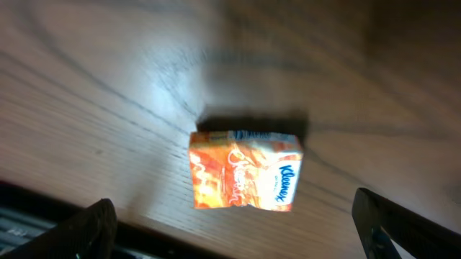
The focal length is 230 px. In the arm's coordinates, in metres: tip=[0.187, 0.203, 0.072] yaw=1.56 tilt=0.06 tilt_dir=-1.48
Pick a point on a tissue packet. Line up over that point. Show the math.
Tissue packet: at (245, 162)
Going straight down, the gripper lands at: (235, 141)
Error right in the picture ≈ 0.008 m
Error up in the picture ≈ -0.013 m
Picture right, in the arm's axes = (cos(yaw), sin(yaw)) = (cos(1.56), sin(1.56)) = (0.011, 1.000)
Picture up, in the arm's axes = (-sin(yaw), cos(yaw)) = (-1.000, 0.011)
Move = error right × picture right + error up × picture up = 0.008 × (0.011, 1.000) + (-0.013) × (-1.000, 0.011) = (0.013, 0.008) m
Target = tip + move = (0.187, 0.203) + (0.013, 0.008) = (0.200, 0.211) m
Length of the move = √(0.013² + 0.008²) = 0.015 m
Lined up before the move (within 0.02 m)? 0.015 < 0.02, so yes
